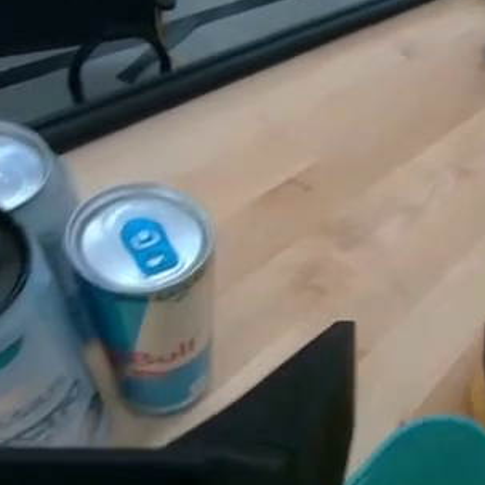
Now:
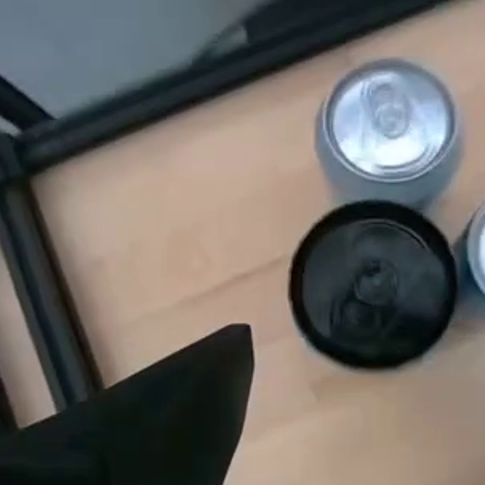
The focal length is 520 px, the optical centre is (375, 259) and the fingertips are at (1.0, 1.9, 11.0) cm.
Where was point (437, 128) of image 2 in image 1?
[31, 176]
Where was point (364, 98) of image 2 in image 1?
out of view
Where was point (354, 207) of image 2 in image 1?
out of view
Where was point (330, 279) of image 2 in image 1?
out of view
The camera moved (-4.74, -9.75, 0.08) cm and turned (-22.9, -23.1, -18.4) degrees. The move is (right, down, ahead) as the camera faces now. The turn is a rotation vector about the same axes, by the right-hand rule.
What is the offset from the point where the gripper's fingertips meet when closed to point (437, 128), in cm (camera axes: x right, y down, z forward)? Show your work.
Same point in image 1: (31, 176)
Lens distortion: small
With the camera's turn undone = (31, 176) rotated by (22.9, 23.1, 18.4) degrees = (320, -110)
Disparity in y = -110 - 128 = -238 px
Pixels from centre = -110 - 259 = -369 px
Depth = (focal length · move down - pixels from centre · move ahead) / disparity = (520 · (-9.75) - (-369) · 0.08) / (-238) = (-5070 - (-29.52)) / (-238) = -5040.48 / (-238) = 21.2 cm
Right of the camera = (x - centre x) · depth / focal length = (437 - 375) · 21.2 / 520 = 2.5 cm
Down from the camera = (y - centre y) · depth / focal length = (128 - 259) · 21.2 / 520 = -5.3 cm
From the fingertips = (right, down, depth) - fingertips = (2.5, -5.3, 21.2) - (1.0, 1.9, 11.0) = (1.5, -7.2, 10.2) cm
Between the fingers? no
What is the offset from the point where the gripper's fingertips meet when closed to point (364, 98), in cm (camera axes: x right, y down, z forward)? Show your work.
Same point in image 1: out of view, so can't triangulate
Depth by eye ≈ 20.6 cm
Right of the camera = (x - centre x) · depth / focal length = (364 - 375) · 20.6 / 520 = -0.4 cm
Down from the camera = (y - centre y) · depth / focal length = (98 - 259) · 20.6 / 520 = -6.4 cm
From the fingertips = (right, down, depth) - fingertips = (-0.4, -6.4, 20.6) - (1.0, 1.9, 11.0) = (-1.4, -8.3, 9.6) cm
Between the fingers? no
